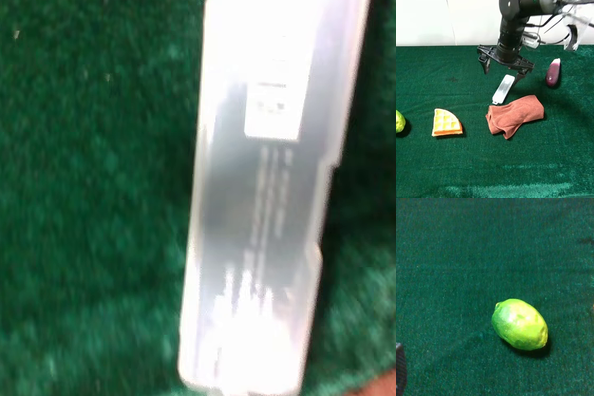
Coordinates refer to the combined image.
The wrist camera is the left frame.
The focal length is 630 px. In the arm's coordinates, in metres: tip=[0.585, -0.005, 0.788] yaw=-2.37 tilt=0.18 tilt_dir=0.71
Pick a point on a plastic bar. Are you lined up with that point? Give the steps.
Plastic bar: pixel (275, 162)
Where the gripper would land: (220, 228)
Gap right in the image ≈ 0.013 m
Gap up in the image ≈ 0.019 m
Image right, in the arm's axes = (cos(yaw), sin(yaw)) = (cos(-2.37), sin(-2.37)) = (-0.717, -0.697)
Image up, in the arm's axes = (-sin(yaw), cos(yaw)) = (0.697, -0.717)
Move = gap right · image right + gap up · image up = 0.013 · (-0.717, -0.697) + 0.019 · (0.697, -0.717) = (0.004, -0.023) m
New position = tip + move = (0.585, -0.005) + (0.004, -0.023) = (0.589, -0.028) m
Length of the move = √(0.004² + (-0.023)²) = 0.023 m
Lined up (within 0.02 m)? 0.023 ≥ 0.02, so no
